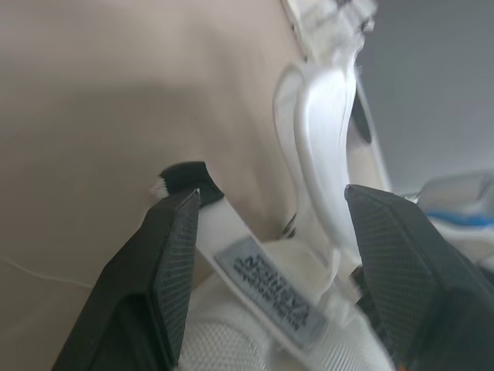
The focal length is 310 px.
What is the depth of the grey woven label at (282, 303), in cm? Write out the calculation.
Real size ~ 3.7 cm
Opposite edges: (230, 246), (315, 339)
Size in the image = sqrt((315 - 230)**2 + (339 - 246)**2) = 126 px
Depth = focal length * real size / size in the image = 310 * 3.7 / 126 = 9.1 cm
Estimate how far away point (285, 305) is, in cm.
9.3
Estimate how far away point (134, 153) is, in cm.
9.8
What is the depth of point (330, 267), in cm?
12.7
